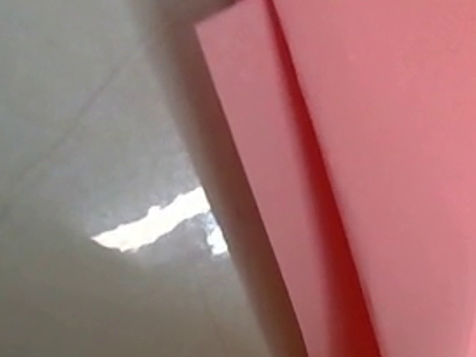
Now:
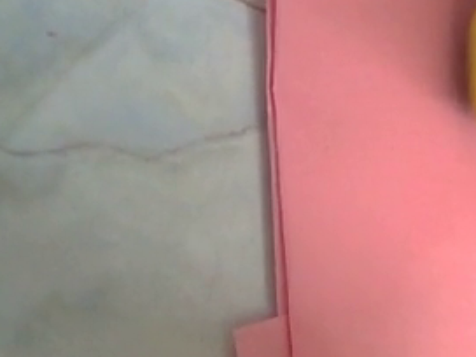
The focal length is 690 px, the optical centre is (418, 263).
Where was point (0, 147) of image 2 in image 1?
out of view
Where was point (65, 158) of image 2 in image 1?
out of view
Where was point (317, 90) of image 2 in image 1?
out of view
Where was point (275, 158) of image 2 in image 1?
out of view
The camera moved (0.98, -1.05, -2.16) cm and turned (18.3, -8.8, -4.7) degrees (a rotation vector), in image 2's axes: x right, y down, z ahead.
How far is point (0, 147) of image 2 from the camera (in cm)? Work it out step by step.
Match in image 1: out of view, so can't triangulate
Depth by eye ≈ 5.8 cm
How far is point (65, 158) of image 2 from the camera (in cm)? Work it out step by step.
Match in image 1: out of view, so can't triangulate
Depth by eye ≈ 6.1 cm
